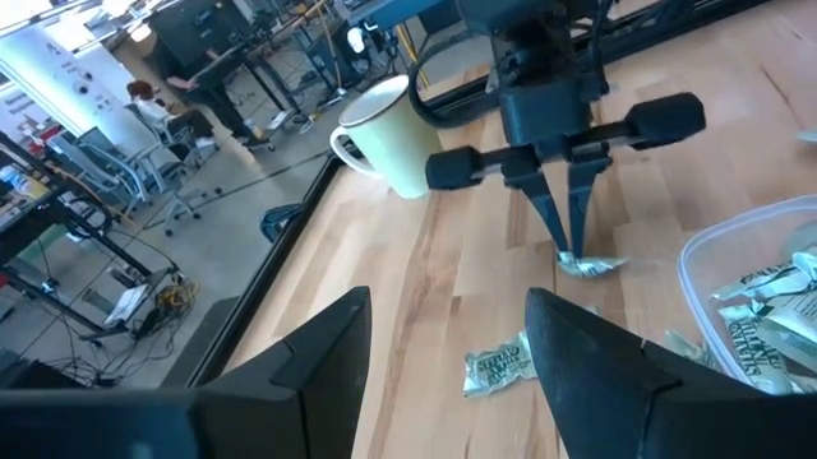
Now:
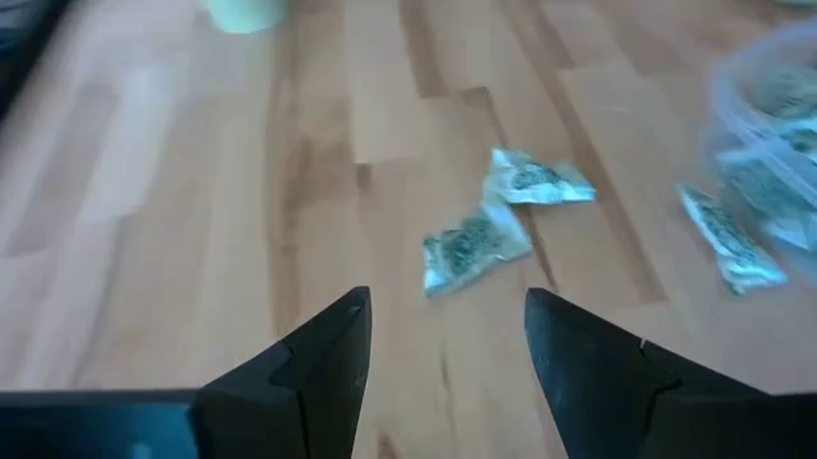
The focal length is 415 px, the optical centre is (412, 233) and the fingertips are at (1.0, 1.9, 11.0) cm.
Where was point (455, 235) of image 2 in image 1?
[491, 355]
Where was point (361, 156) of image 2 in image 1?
[458, 290]
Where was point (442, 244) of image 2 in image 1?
[479, 360]
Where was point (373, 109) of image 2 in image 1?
[474, 256]
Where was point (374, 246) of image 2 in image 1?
[448, 357]
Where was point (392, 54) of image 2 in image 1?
[498, 216]
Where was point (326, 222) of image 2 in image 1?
[426, 336]
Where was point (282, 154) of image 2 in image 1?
[412, 286]
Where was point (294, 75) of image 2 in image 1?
[432, 231]
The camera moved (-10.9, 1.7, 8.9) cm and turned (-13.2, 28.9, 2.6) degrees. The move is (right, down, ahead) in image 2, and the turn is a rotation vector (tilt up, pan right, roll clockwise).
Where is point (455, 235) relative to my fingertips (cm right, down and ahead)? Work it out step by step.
Match in image 1: (491, 355)
Lens distortion: small
Without the rotation = (491, 355) rotated by (13.2, -28.9, -2.6) degrees = (280, 258)
Shift in x = 280 - 455 = -175 px
Pixels from centre = 280 - 412 = -132 px
Depth = (focal length * move right - pixels from centre * move ahead) / shift = (415 * (-10.9) - (-132) * 8.9) / (-175) = (-4523.5 - (-1174.8)) / (-175) = -3348.7 / (-175) = 19.1 cm
Right of the camera = (x - centre x) * depth / focal length = (455 - 412) * 19.1 / 415 = 2.0 cm
Down from the camera = (y - centre y) * depth / focal length = (235 - 233) * 19.1 / 415 = 0.1 cm
Offset = (right, down, depth) - fingertips = (2.0, 0.1, 19.1) - (1.0, 1.9, 11.0) = (1.0, -1.8, 8.1) cm
Between the fingers? no
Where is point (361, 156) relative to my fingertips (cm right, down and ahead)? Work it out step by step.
Match in image 1: (458, 290)
Lens distortion: small
Without the rotation = (458, 290) rotated by (13.2, -28.9, -2.6) degrees = (239, 195)
Shift in x = 239 - 361 = -122 px
Pixels from centre = 239 - 412 = -173 px
Depth = (focal length * move right - pixels from centre * move ahead) / shift = (415 * (-10.9) - (-173) * 8.9) / (-122) = (-4523.5 - (-1539.7)) / (-122) = -2983.8 / (-122) = 24.5 cm
Right of the camera = (x - centre x) * depth / focal length = (361 - 412) * 24.5 / 415 = -3.0 cm
Down from the camera = (y - centre y) * depth / focal length = (156 - 233) * 24.5 / 415 = -4.5 cm
Offset = (right, down, depth) - fingertips = (-3.0, -4.5, 24.5) - (1.0, 1.9, 11.0) = (-4.0, -6.4, 13.5) cm
Between the fingers? no
